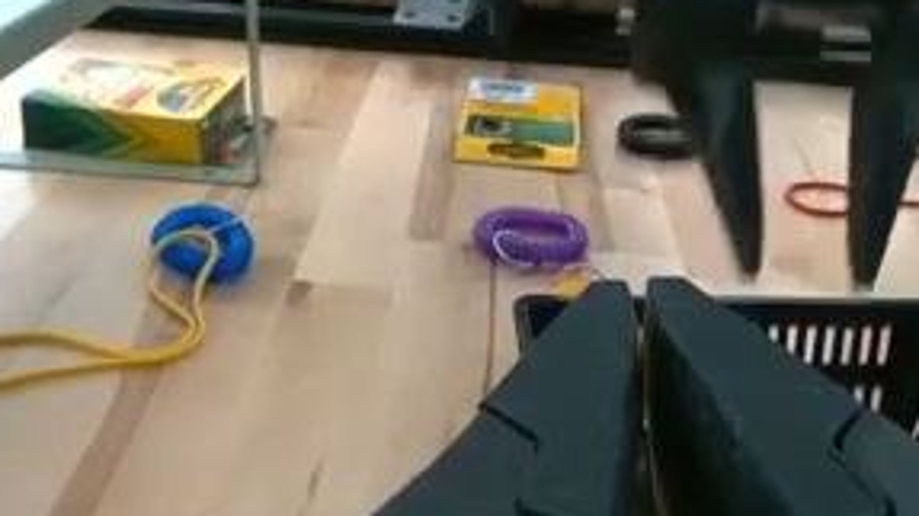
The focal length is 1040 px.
<question>which way does the basket seen at 898,350 need to move to get to the purple coil? left or right? Return JSON.</question>
<answer>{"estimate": "left"}</answer>
<question>Left or right: which way does the purple coil travel to reach the small yellow box seen at 123,110 in this shot? Return JSON.</question>
<answer>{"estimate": "left"}</answer>
<question>How does the basket seen at 898,350 compare with the small yellow box seen at 123,110 in distance from the camera? Answer farther or closer. Return JSON.</question>
<answer>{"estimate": "closer"}</answer>
<question>To be placed on the purple coil, does the basket seen at 898,350 have to go down or up in the frame? Return JSON.</question>
<answer>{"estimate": "up"}</answer>
<question>Looking from the small yellow box seen at 123,110 in the image, is the purple coil up or down? Return JSON.</question>
<answer>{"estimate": "down"}</answer>
